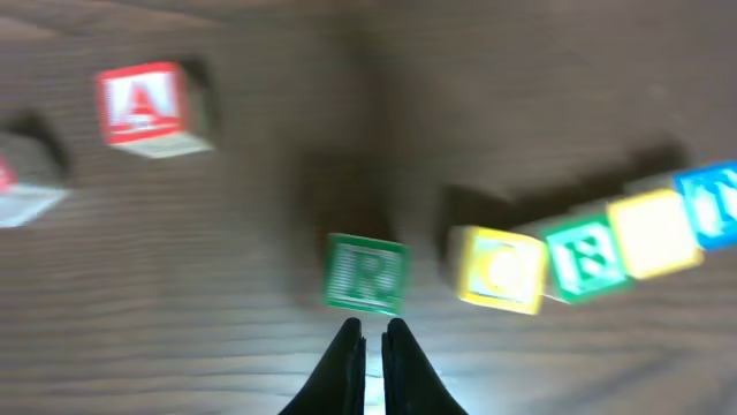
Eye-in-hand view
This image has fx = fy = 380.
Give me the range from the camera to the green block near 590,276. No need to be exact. 15 cm.
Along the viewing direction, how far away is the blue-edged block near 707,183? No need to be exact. 15 cm.
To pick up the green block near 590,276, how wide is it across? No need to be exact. 3 cm.
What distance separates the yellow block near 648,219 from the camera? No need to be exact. 15 cm.
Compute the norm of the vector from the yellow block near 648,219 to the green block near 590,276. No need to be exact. 3 cm.
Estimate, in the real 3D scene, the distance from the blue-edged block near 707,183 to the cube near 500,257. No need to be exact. 9 cm.
